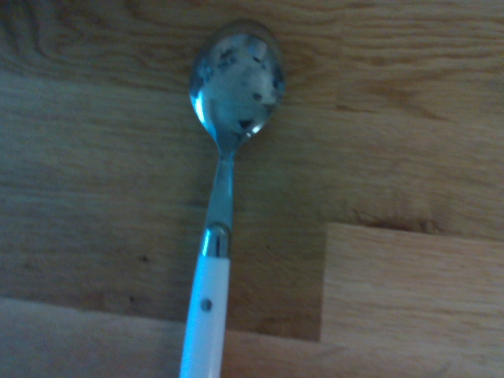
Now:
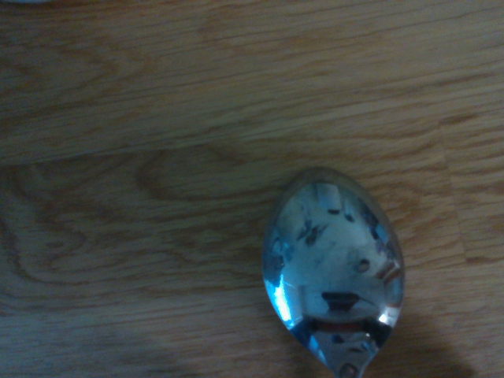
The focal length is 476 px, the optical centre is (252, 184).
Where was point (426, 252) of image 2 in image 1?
[309, 95]
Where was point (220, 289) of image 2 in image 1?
[163, 89]
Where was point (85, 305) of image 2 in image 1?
[74, 80]
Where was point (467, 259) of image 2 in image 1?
[337, 106]
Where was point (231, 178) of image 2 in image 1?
[189, 15]
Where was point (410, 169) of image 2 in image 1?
[317, 35]
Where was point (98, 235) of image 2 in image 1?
[91, 36]
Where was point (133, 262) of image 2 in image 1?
[110, 59]
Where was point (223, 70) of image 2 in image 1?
out of view
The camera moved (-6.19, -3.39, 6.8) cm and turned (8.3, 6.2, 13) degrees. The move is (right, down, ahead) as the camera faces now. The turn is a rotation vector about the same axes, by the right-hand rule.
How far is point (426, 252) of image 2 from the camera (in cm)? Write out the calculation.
Match in image 1: (309, 95)
Lens distortion: small
With the camera's turn undone = (309, 95) rotated by (-8.3, -6.2, -13) degrees = (244, 160)
Parallax in x = 244 − 426 = -182 px
Pixels from centre = 244 − 252 = -8 px
Depth = (focal length × move right − pixels from centre × move ahead) / parallax = (476 × (-6.19) − (-8) × 6.8) / (-182) = (-2946.44 − (-54.4)) / (-182) = -2892.04 / (-182) = 15.9 cm
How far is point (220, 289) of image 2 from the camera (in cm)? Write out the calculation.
Match in image 1: (163, 89)
Lens distortion: small
With the camera's turn undone = (163, 89) rotated by (-8.3, -6.2, -13) degrees = (99, 185)
Parallax in x = 99 − 220 = -121 px
Pixels from centre = 99 − 252 = -153 px
Depth = (focal length × move right − pixels from centre × move ahead) / parallax = (476 × (-6.19) − (-153) × 6.8) / (-121) = (-2946.44 − (-1040.4)) / (-121) = -1906.04 / (-121) = 15.8 cm
